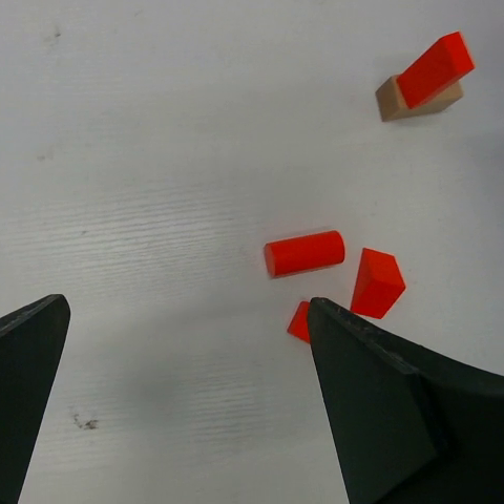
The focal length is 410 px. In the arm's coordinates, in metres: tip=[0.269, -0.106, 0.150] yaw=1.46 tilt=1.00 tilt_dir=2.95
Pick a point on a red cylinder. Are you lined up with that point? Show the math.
Red cylinder: pixel (298, 254)
Going straight down, the gripper lands at: (172, 305)
Offset right in the image ~ 0.082 m
Offset up in the image ~ 0.034 m
Image right, in the arm's axes = (cos(yaw), sin(yaw)) = (cos(1.46), sin(1.46)) = (0.111, 0.994)
Image up, in the arm's axes = (-sin(yaw), cos(yaw)) = (-0.994, 0.111)
Move = offset right * image right + offset up * image up = 0.082 * (0.111, 0.994) + 0.034 * (-0.994, 0.111) = (-0.025, 0.085) m
Target = tip + move = (0.269, -0.106) + (-0.025, 0.085) = (0.244, -0.021) m
Length of the move = sqrt((-0.025)**2 + 0.085**2) = 0.089 m
Lined up (within 0.02 m)? 0.089 >= 0.02, so no
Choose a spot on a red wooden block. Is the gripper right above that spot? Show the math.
Red wooden block: pixel (380, 286)
Going straight down, the gripper lands at: (172, 305)
Offset right in the image ~ 0.138 m
Offset up in the image ~ 0.013 m
Image right, in the arm's axes = (cos(yaw), sin(yaw)) = (cos(1.46), sin(1.46)) = (0.111, 0.994)
Image up, in the arm's axes = (-sin(yaw), cos(yaw)) = (-0.994, 0.111)
Move = offset right * image right + offset up * image up = 0.138 * (0.111, 0.994) + 0.013 * (-0.994, 0.111) = (0.002, 0.139) m
Target = tip + move = (0.269, -0.106) + (0.002, 0.139) = (0.271, 0.033) m
Length of the move = sqrt(0.002**2 + 0.139**2) = 0.139 m
Lined up (within 0.02 m)? 0.139 >= 0.02, so no
